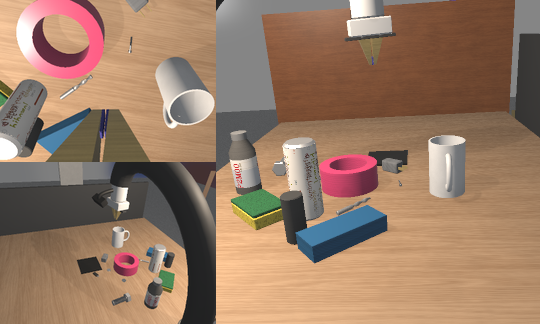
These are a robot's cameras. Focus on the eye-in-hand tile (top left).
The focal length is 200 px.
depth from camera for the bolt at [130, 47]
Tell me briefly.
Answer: 0.328 m, roughly.
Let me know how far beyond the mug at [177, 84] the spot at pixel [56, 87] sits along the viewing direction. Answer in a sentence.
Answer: I'd say 0.102 m.
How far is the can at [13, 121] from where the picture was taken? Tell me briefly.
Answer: 0.280 m, roughly.
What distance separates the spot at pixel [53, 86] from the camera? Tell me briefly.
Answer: 0.377 m.
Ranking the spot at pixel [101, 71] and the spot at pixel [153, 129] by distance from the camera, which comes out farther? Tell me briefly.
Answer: Farther: the spot at pixel [153, 129]
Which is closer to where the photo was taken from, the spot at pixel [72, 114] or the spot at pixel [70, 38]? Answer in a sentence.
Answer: It's the spot at pixel [70, 38].
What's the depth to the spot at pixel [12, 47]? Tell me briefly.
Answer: About 0.338 m.
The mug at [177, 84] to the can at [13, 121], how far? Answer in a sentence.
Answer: It comes to 0.231 m.
